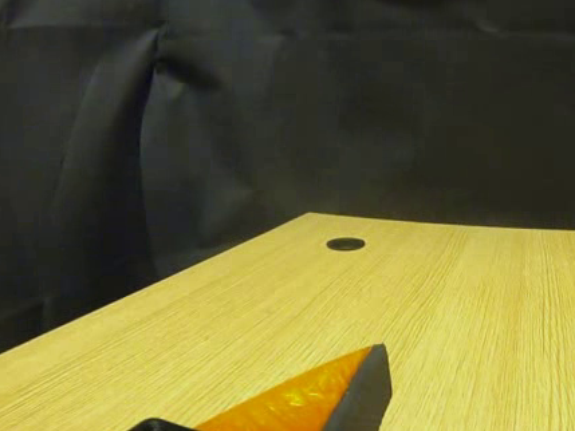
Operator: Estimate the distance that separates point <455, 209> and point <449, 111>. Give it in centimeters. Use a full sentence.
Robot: As the crow flies, point <455, 209> to point <449, 111> is 17.1 cm.
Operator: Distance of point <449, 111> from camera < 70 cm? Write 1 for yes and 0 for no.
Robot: 1
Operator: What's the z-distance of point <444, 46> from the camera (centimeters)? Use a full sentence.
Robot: Seen from the camera, point <444, 46> lies at a depth of 52.0 cm.
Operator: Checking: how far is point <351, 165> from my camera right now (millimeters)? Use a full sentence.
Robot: The camera is separated from point <351, 165> by 662 mm.
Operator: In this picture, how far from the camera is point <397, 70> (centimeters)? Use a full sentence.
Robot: From where the picture was taken, point <397, 70> is about 56.9 cm away.
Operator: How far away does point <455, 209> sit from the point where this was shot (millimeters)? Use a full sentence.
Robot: The distance between the lens and point <455, 209> is 612 mm.
